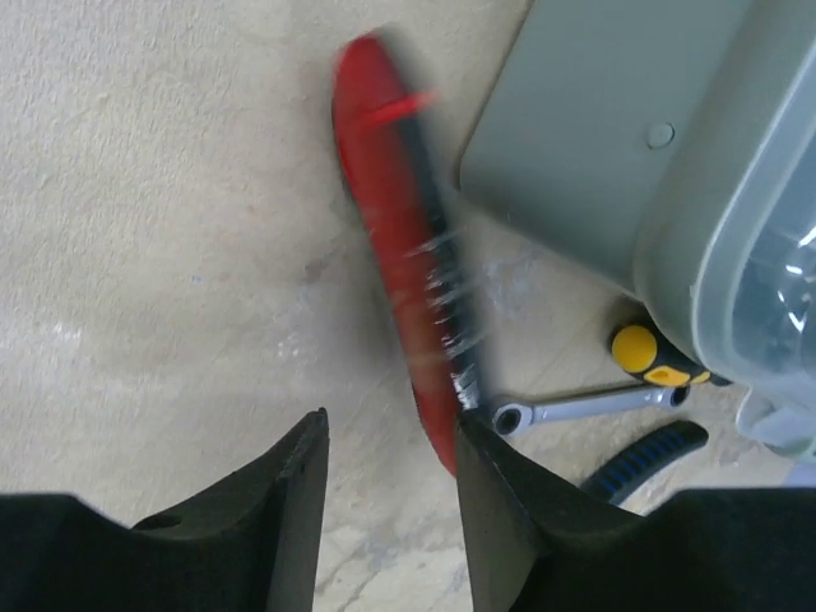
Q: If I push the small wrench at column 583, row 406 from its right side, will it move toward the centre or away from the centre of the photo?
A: toward the centre
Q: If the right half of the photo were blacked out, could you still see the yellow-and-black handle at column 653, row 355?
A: no
